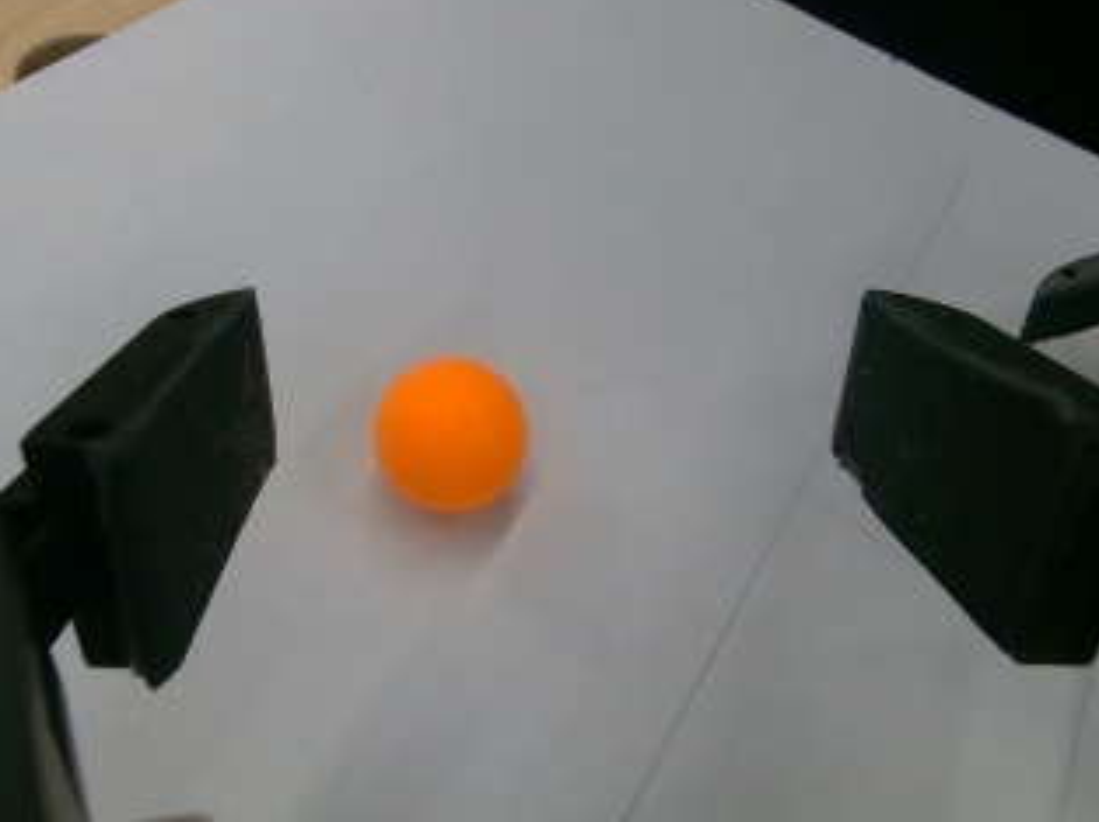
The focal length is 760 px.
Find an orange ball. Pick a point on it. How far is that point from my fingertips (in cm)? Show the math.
Where the fingertips would meet: at (540, 369), depth ≈ 10.8 cm
Orange ball: at (453, 417), depth ≈ 18.2 cm
Ahead = object depth - fingertip depth = 18.2 - 10.8 = 7.4 cm
Right of the fingertips ≈ -1.8 cm
Down from the fingertips ≈ 0.8 cm
Straight-line distance = √(ahead² + right² + down²) = √(7.4² + (-1.8)² + 0.8²) = 7.7 cm
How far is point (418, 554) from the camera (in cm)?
20.2
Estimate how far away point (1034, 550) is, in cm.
7.5
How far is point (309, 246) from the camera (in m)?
0.252
